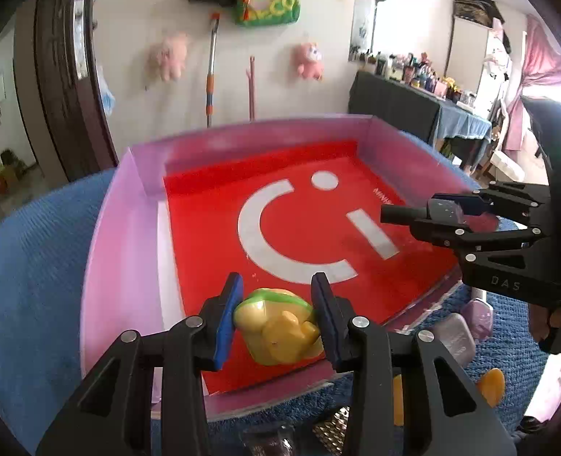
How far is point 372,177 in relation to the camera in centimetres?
27.0

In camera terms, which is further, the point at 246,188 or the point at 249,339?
the point at 246,188

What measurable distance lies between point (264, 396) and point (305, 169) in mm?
243

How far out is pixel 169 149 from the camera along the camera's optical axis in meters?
0.20

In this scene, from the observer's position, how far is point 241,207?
222mm

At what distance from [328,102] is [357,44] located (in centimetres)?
49.0

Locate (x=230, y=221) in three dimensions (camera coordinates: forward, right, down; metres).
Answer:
(0.210, -0.048, -0.006)

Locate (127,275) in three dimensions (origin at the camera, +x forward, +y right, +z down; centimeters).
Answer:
(13.1, -11.0, 3.5)

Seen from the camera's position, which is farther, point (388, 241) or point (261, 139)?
point (261, 139)

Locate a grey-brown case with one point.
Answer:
(453, 341)

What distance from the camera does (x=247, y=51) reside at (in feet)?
2.90

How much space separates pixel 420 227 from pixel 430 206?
0.91 inches

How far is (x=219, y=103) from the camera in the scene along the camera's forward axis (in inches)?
40.85

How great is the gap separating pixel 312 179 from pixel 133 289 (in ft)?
0.71

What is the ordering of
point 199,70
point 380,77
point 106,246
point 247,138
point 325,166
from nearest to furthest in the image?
point 106,246 < point 247,138 < point 325,166 < point 199,70 < point 380,77

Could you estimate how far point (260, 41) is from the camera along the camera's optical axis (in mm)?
865

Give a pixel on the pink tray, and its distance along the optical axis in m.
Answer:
[108, 265], 0.108 m

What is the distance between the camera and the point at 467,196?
14.3cm

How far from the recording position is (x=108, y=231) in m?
0.12
